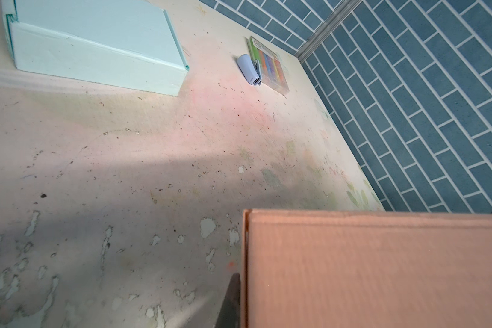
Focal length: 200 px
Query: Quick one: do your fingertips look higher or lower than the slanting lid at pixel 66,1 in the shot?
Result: lower
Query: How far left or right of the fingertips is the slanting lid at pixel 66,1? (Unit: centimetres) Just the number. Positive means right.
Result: -16.4
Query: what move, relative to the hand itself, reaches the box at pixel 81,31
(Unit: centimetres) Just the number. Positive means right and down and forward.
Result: -14.7, -10.7, +15.5
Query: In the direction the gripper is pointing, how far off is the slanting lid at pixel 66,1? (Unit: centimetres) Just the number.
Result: 17.2
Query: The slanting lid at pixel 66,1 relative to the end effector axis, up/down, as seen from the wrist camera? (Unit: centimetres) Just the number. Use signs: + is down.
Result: -13.1
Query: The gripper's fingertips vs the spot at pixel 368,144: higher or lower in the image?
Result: lower
